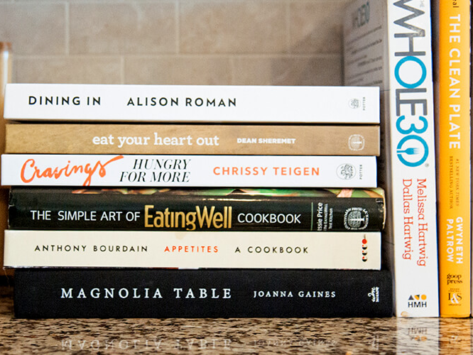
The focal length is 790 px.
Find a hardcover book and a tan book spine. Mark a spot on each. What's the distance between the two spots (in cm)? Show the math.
Hardcover book: pixel (200, 292), depth ≈ 54.6 cm
Tan book spine: pixel (188, 138), depth ≈ 55.0 cm
Offset in the image plane ≈ 10.6 cm
Depth offset = 55.0 - 54.6 = 0.4 cm
Straight-line distance = sqrt(offset in the image plane^2 + depth offset^2) = sqrt(10.6^2 + 0.4^2) = 10.6 cm
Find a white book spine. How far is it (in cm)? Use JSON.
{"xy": [189, 248], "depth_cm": 54.5}
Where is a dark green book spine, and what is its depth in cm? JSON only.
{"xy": [194, 208], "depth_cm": 54.3}
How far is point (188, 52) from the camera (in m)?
0.705
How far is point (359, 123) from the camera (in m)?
0.560
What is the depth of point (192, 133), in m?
0.550
